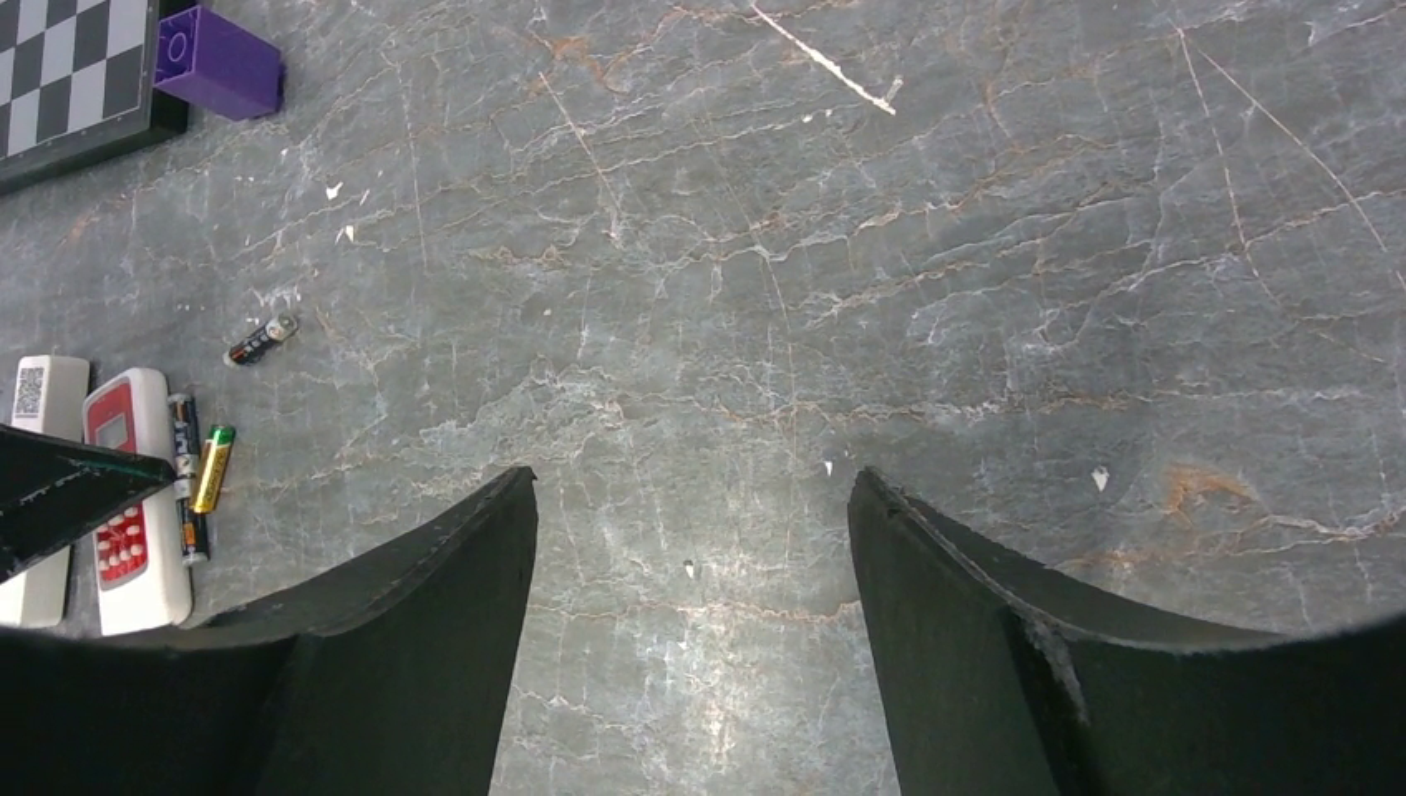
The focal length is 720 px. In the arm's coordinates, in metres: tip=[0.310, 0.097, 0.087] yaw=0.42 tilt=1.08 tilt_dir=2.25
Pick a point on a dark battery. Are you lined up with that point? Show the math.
Dark battery: pixel (266, 339)
Where the gripper would land if lowered vertically: (804, 485)
Error right in the image ≈ -0.253 m
Error up in the image ≈ 0.067 m
Image right, in the arm's axes = (cos(yaw), sin(yaw)) = (cos(0.42), sin(0.42)) = (0.913, 0.408)
Image up, in the arm's axes = (-sin(yaw), cos(yaw)) = (-0.408, 0.913)
Move = error right × image right + error up × image up = -0.253 × (0.913, 0.408) + 0.067 × (-0.408, 0.913) = (-0.258, -0.042) m
Target = tip + move = (0.310, 0.097) + (-0.258, -0.042) = (0.052, 0.055) m
Length of the move = √((-0.258)² + (-0.042)²) = 0.261 m
Lined up (within 0.02 m)? 0.261 ≥ 0.02, so no
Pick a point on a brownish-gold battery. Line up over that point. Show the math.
Brownish-gold battery: pixel (221, 431)
Where the gripper would land if lowered vertically: (804, 485)
Error right in the image ≈ -0.286 m
Error up in the image ≈ 0.026 m
Image right, in the arm's axes = (cos(yaw), sin(yaw)) = (cos(0.42), sin(0.42)) = (0.913, 0.408)
Image up, in the arm's axes = (-sin(yaw), cos(yaw)) = (-0.408, 0.913)
Move = error right × image right + error up × image up = -0.286 × (0.913, 0.408) + 0.026 × (-0.408, 0.913) = (-0.272, -0.093) m
Target = tip + move = (0.310, 0.097) + (-0.272, -0.093) = (0.038, 0.004) m
Length of the move = √((-0.272)² + (-0.093)²) = 0.287 m
Already lined up (within 0.02 m)? 0.287 ≥ 0.02, so no
